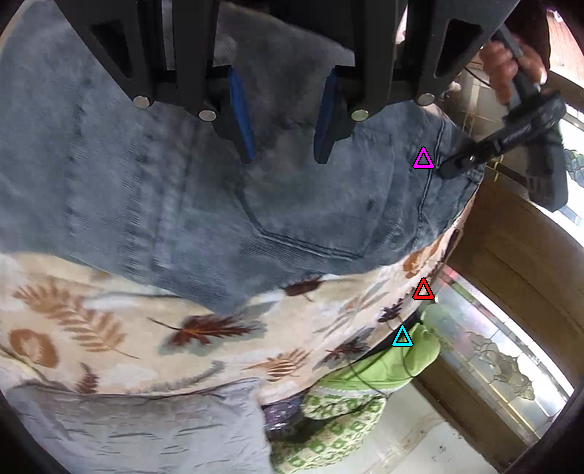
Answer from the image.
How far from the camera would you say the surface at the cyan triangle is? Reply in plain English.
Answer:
Along the camera's viewing axis, the surface at the cyan triangle is 50.8 centimeters out.
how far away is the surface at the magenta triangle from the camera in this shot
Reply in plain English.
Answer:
The surface at the magenta triangle has a depth from the camera of 20.0 centimeters.
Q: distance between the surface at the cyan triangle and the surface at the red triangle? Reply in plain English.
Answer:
The Euclidean distance from the surface at the cyan triangle to the surface at the red triangle measures 14.9 centimeters.
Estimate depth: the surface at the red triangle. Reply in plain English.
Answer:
In camera coordinates, the surface at the red triangle has a depth of 49.0 centimeters.
